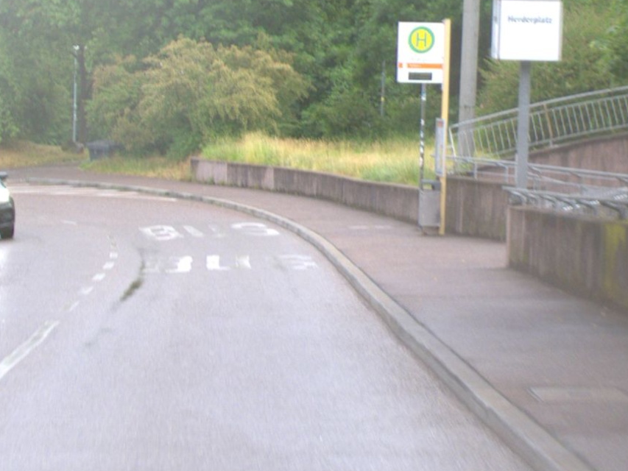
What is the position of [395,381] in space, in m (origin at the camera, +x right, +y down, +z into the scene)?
(0.55, 0.99, 17.11)

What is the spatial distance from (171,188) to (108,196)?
4.84 ft

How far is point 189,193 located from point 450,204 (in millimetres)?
17775

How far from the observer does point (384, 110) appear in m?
75.5

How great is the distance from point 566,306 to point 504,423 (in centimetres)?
894

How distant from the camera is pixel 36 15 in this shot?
7521cm

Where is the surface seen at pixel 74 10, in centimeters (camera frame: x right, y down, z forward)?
(-664, -618, 6979)

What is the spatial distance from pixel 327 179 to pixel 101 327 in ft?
102

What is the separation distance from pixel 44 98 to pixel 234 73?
1227 centimetres

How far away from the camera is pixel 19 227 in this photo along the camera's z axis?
44.2 metres

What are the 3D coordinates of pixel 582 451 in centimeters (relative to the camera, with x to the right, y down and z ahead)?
(133, 106, 1252)

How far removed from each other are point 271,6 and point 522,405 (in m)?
54.0

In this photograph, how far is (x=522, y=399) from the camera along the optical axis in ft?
48.7

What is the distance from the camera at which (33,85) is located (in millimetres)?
73331

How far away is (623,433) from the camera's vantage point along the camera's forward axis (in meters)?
13.0

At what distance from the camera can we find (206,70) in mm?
63528

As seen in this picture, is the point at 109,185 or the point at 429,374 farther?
the point at 109,185

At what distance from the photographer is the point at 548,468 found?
39.9 ft

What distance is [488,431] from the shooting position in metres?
14.0
